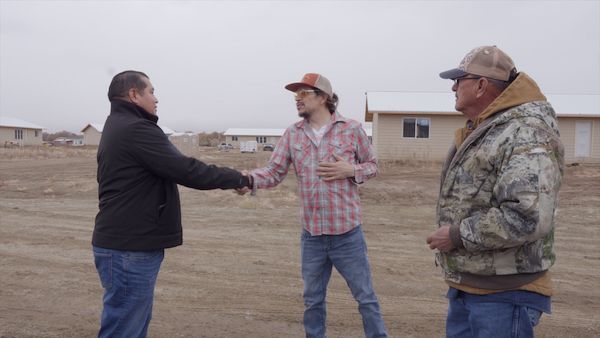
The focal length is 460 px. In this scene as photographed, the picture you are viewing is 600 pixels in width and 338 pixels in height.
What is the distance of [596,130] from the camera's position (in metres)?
22.1

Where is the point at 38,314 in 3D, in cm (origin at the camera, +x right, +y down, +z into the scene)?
(-254, 141, 450)

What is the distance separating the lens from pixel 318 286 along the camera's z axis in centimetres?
343

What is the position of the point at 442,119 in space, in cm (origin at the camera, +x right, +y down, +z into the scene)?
(668, -232, 2172)

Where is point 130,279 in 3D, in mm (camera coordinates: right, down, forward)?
(-1030, 671, 2816)

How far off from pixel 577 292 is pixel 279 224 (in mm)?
5089

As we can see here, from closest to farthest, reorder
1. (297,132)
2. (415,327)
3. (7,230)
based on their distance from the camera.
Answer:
(297,132) → (415,327) → (7,230)

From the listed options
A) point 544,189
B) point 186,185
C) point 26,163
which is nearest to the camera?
point 544,189

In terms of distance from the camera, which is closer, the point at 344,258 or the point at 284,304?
the point at 344,258

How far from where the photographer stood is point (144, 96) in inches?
117

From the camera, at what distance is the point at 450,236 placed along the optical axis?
2.26 meters

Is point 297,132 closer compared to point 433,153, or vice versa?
point 297,132

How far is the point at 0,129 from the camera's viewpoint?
5681cm

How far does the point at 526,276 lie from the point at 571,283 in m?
4.08

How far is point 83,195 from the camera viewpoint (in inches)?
520

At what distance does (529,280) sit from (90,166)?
2415 cm

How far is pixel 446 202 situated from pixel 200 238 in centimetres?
596

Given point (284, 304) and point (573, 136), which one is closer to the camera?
point (284, 304)

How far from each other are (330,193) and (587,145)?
23259 mm

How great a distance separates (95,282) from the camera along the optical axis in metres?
5.45

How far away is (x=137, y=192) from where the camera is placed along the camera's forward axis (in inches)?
111

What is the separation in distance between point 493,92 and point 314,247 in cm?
168

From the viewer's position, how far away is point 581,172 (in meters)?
18.5
